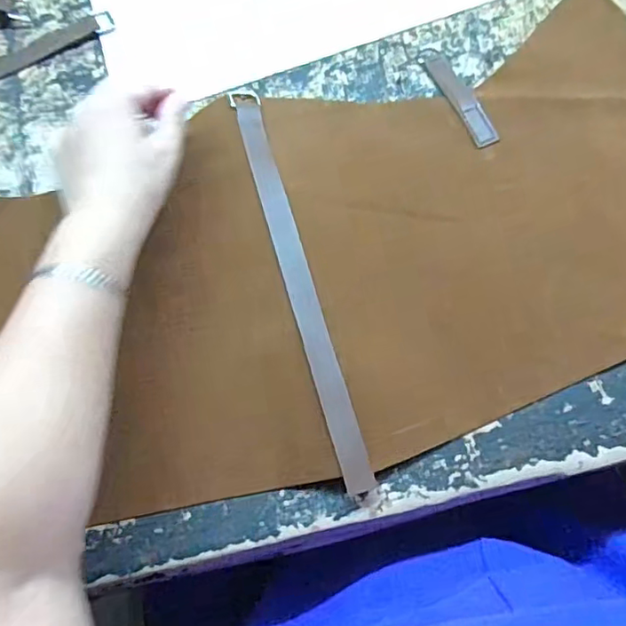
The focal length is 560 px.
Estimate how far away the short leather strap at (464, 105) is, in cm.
45.9
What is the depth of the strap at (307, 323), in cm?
40.2
